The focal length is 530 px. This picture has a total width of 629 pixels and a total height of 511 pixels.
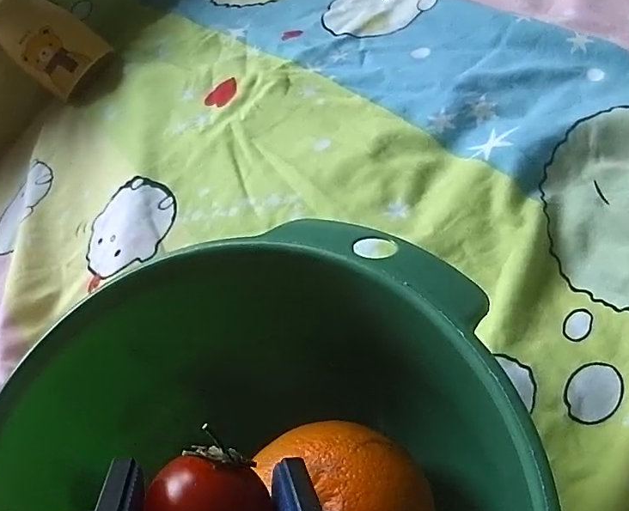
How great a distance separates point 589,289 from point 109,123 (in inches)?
13.46

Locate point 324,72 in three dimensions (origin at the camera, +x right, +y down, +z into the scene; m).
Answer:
(0.010, -0.113, 0.317)

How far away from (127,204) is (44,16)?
0.233m

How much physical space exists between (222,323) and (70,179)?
23.9cm

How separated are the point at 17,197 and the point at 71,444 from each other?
27.9cm

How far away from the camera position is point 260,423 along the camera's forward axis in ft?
0.672

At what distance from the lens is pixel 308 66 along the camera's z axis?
0.325 m

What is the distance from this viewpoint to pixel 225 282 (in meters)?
0.170

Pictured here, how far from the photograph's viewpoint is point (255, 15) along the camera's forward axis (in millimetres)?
393

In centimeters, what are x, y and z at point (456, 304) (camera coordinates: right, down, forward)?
(3.5, 1.1, 12.6)

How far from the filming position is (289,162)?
0.923 feet

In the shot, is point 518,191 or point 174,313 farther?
point 518,191

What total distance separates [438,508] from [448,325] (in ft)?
0.267

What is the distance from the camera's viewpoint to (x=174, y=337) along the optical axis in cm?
19.2

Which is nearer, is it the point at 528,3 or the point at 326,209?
the point at 326,209

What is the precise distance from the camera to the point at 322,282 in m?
0.152

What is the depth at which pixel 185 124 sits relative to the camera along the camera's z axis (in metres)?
0.337

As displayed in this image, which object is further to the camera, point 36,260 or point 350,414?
point 36,260

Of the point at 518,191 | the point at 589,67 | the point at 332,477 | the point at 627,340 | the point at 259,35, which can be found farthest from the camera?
the point at 259,35

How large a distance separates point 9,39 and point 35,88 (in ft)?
0.225

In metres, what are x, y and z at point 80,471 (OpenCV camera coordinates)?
(-0.099, 0.092, 0.197)

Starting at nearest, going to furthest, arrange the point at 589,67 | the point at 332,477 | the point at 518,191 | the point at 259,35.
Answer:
the point at 332,477, the point at 518,191, the point at 589,67, the point at 259,35

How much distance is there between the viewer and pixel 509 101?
254 mm
